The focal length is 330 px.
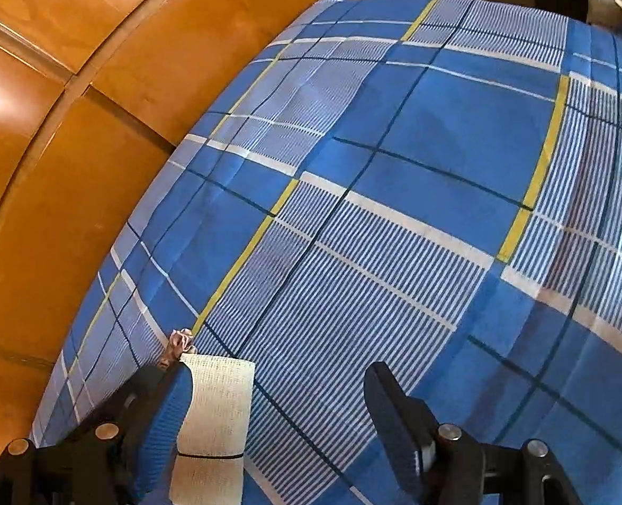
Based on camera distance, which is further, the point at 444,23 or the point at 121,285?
the point at 121,285

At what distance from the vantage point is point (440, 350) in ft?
0.48

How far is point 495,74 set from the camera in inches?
7.71

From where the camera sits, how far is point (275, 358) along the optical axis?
192mm

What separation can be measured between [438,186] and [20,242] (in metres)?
0.46

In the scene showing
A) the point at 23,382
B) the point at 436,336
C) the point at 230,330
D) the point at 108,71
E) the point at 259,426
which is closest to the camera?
the point at 436,336

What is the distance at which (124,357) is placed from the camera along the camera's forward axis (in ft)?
0.87

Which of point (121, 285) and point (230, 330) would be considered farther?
point (121, 285)

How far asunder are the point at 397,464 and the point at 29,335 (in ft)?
1.67

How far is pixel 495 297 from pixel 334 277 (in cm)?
9.6

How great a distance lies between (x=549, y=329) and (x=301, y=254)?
0.516 feet

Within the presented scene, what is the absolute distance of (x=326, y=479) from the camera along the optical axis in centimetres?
14.3

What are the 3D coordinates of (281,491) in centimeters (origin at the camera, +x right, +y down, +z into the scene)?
(-1.3, 13.6, 14.9)

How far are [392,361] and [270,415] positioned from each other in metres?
0.08

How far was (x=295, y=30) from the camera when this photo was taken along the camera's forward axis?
37.3cm

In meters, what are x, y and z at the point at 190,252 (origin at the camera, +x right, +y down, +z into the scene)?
(-0.106, -0.001, 0.274)

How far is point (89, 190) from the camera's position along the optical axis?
1.126 feet

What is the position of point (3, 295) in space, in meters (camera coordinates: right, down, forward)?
(-0.411, 0.048, 0.288)

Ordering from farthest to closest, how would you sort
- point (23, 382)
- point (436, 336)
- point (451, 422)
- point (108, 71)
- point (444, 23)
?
point (23, 382)
point (108, 71)
point (444, 23)
point (436, 336)
point (451, 422)

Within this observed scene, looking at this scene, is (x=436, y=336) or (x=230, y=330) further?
(x=230, y=330)

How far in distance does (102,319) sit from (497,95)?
1.443 ft

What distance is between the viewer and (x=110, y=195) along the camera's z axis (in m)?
0.37

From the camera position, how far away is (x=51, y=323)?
356 mm
